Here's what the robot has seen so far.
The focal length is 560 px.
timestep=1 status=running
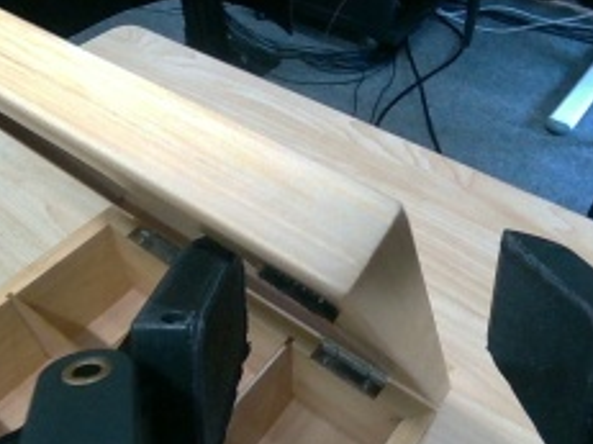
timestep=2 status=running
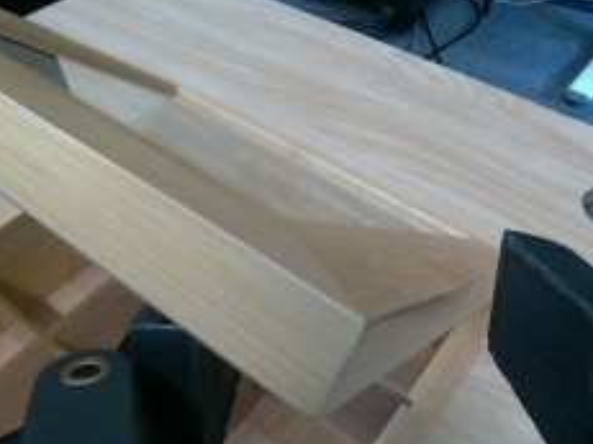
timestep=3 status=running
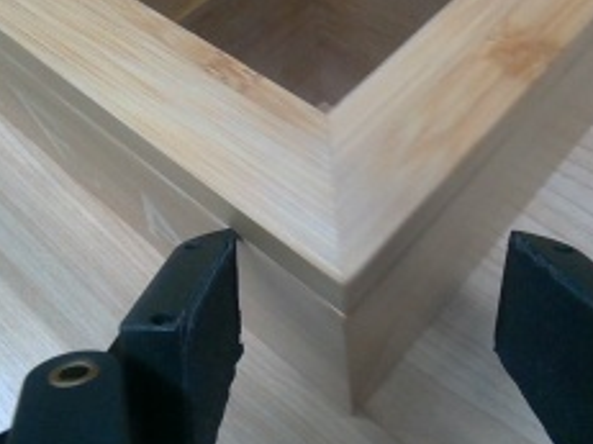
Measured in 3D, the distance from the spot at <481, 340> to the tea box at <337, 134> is 0.1 meters.
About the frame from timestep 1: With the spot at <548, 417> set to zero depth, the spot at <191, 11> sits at 1.4 meters.
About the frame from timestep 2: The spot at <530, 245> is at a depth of 0.1 meters.
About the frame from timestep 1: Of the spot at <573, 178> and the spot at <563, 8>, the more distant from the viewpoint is the spot at <563, 8>.
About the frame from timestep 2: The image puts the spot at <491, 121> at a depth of 0.5 meters.
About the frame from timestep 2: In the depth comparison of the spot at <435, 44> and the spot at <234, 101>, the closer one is the spot at <234, 101>.
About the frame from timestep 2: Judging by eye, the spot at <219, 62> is 0.5 meters from the camera.
